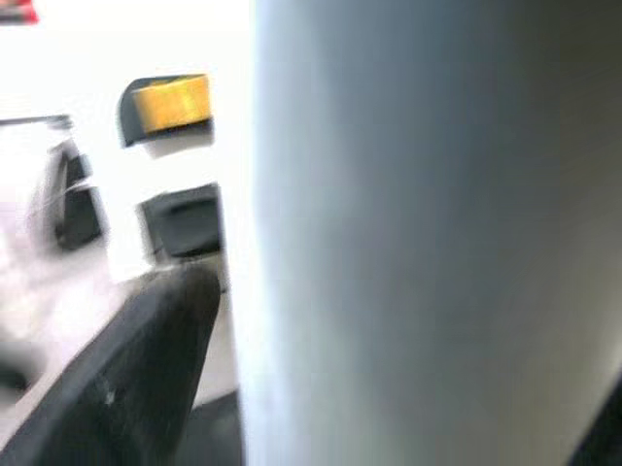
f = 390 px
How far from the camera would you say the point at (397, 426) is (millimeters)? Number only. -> 60
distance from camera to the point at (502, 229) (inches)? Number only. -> 2.1
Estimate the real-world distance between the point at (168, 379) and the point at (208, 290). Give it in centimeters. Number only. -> 2.0
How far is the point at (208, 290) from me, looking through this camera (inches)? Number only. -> 3.3
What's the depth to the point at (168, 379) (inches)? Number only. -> 2.7
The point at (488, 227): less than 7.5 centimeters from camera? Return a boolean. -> True
